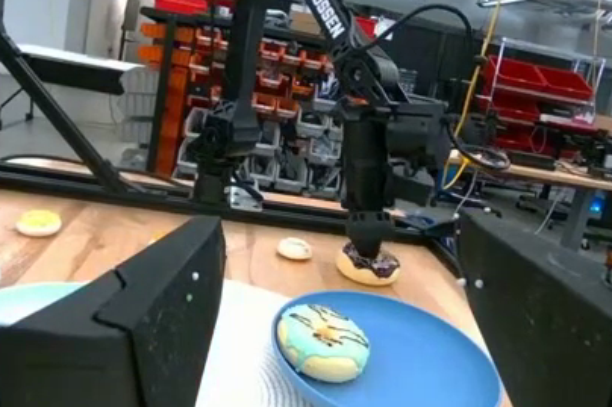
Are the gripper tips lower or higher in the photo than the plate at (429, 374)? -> Higher
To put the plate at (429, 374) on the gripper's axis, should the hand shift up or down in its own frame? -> Down
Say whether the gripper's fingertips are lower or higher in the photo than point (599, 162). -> Lower
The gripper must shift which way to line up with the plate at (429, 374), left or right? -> Right
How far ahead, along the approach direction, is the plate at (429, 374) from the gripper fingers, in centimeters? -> 23.4 centimeters
